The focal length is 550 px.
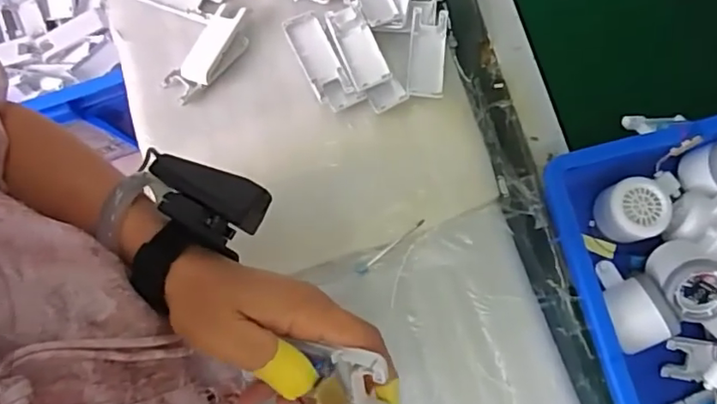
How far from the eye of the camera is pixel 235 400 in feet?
1.445

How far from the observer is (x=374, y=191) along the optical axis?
56.9 cm

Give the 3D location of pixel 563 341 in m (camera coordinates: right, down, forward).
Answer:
(0.202, 0.135, 0.546)

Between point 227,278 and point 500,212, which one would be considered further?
point 500,212

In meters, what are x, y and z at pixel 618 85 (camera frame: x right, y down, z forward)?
(0.363, -0.163, 0.754)

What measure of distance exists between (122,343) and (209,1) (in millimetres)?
453

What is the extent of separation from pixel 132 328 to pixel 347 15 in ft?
1.352

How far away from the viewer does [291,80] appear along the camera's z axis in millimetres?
611

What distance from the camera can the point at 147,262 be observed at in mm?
326

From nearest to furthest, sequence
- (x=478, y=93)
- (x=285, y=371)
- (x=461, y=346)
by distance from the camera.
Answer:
(x=285, y=371) → (x=461, y=346) → (x=478, y=93)

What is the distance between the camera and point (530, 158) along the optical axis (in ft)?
1.909

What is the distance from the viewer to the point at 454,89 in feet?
1.936

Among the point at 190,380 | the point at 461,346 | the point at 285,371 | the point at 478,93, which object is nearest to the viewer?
the point at 285,371

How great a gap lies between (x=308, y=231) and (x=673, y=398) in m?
0.379

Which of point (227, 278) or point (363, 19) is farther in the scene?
point (363, 19)

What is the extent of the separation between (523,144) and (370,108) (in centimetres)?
16.9

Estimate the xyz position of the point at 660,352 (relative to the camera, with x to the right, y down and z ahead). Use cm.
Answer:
(28.8, 14.2, 52.9)

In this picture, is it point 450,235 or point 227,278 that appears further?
point 450,235

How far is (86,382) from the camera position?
0.889 feet

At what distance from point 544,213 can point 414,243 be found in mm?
138

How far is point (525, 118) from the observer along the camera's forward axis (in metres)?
0.592

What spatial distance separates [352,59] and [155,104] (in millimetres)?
224

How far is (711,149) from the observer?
0.521m
